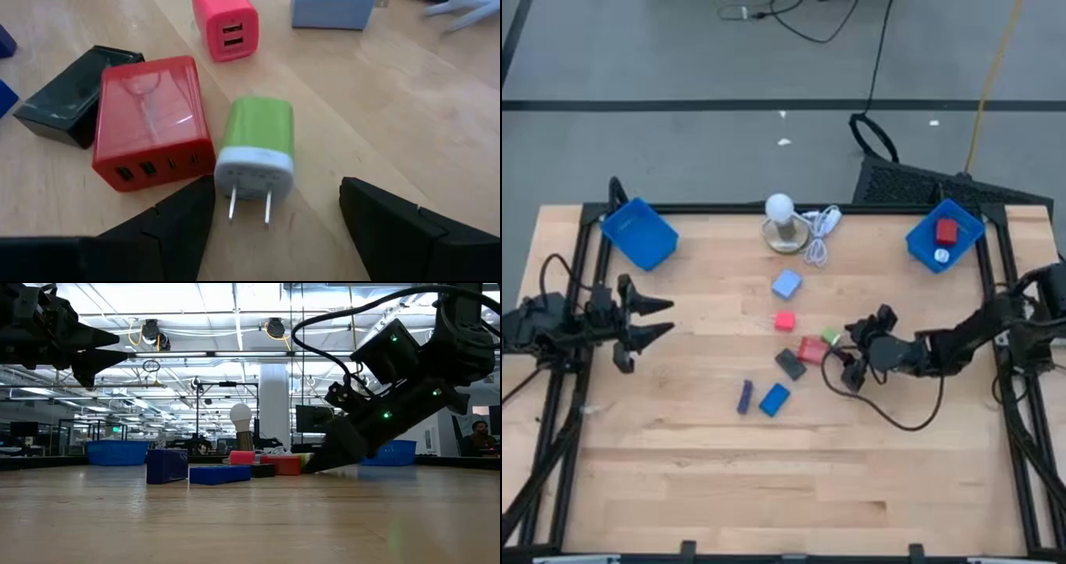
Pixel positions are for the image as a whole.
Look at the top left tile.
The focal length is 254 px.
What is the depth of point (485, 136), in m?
0.126
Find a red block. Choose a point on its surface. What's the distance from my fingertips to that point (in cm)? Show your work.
Where the fingertips would meet: pixel (275, 185), depth ≈ 10.9 cm
Red block: pixel (152, 120), depth ≈ 9.8 cm
Forward = object depth - fingertip depth = 9.8 - 10.9 = -1.1 cm
Right of the fingertips ≈ -4.9 cm
Down from the fingertips ≈ -2.7 cm
Distance = √(forward² + right² + down²) = √((-1.1)² + (-4.9)² + (-2.7)²) = 5.7 cm
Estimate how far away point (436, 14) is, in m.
0.197
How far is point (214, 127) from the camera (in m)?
0.132
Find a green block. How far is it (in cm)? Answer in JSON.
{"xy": [254, 145], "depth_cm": 8.7}
